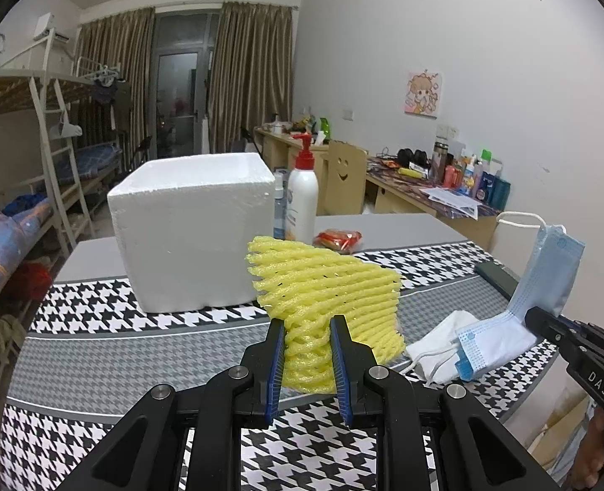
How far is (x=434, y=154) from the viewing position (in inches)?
45.47

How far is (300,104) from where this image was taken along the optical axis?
3156 millimetres

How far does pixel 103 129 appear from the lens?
8.224 ft

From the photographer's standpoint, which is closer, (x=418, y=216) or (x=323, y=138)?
(x=418, y=216)

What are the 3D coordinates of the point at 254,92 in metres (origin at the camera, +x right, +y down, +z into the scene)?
(-0.689, -2.194, 3.188)

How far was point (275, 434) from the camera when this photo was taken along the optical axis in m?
0.177

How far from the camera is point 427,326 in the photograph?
1.004ft

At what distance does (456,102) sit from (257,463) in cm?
165.4

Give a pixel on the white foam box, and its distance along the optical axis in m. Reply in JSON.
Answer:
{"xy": [191, 232], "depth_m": 0.247}

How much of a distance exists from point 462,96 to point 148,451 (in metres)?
1.639

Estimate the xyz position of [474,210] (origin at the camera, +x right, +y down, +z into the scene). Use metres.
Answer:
(0.675, -0.145, 0.844)

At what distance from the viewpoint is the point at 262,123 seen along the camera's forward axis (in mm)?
3445

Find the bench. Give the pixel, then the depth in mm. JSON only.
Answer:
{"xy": [95, 350], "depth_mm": 211}

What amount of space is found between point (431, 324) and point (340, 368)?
0.949ft

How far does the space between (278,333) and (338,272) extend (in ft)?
0.153

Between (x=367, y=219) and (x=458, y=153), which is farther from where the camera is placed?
(x=458, y=153)

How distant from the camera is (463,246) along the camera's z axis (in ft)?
1.788

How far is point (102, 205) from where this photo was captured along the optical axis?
2.436m

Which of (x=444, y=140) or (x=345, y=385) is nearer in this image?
(x=345, y=385)
